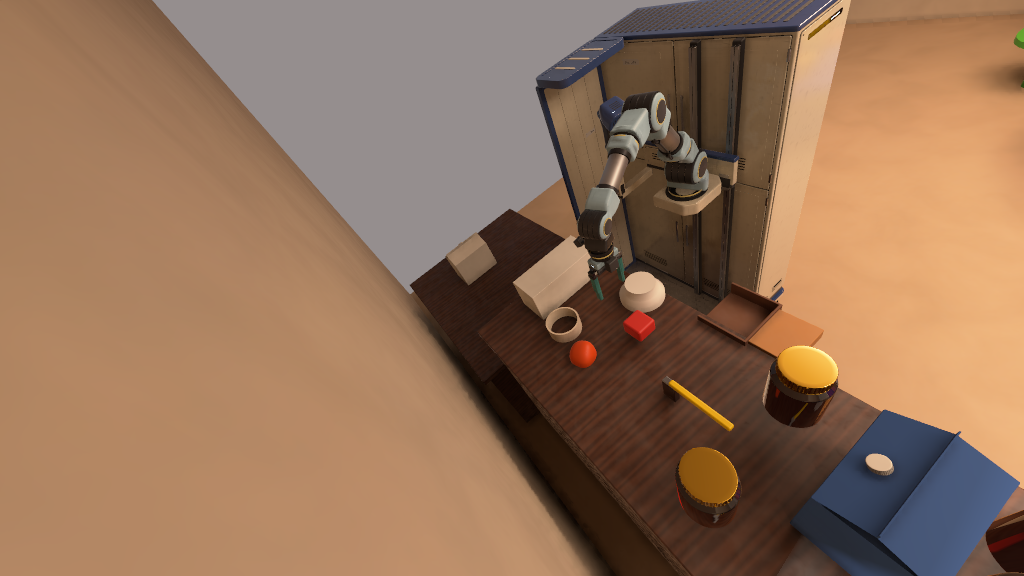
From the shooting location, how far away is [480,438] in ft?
3.113

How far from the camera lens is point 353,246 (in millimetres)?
1708

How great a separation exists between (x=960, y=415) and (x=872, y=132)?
2.078 meters

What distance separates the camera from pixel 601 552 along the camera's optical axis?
1552mm

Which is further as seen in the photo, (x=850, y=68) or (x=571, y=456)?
(x=850, y=68)

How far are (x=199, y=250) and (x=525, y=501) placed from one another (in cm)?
83.0

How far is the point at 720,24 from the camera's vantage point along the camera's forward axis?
3.622 ft

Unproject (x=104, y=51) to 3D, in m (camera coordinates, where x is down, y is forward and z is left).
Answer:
(-0.329, 0.501, 0.567)

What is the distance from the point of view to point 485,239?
7.769 ft

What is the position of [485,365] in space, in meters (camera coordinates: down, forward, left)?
(0.365, 1.697, 0.125)

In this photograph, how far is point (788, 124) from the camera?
112.2 cm

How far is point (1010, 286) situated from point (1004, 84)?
71.57 inches

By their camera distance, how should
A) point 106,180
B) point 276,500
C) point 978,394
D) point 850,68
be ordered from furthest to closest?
point 850,68 > point 978,394 > point 106,180 > point 276,500

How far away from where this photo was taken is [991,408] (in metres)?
1.402

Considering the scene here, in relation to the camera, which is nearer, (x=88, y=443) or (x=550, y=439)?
(x=88, y=443)

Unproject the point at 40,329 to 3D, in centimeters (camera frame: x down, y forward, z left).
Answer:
(1.8, 15.2, 19.9)

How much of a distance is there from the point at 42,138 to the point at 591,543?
1.857 m

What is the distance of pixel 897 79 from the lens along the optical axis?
277.6cm

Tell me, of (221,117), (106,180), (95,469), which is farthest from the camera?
(221,117)

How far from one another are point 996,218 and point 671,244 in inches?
64.67

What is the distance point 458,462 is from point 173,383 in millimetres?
466

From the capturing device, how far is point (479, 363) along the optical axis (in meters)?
1.718

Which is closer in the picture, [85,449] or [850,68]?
[85,449]
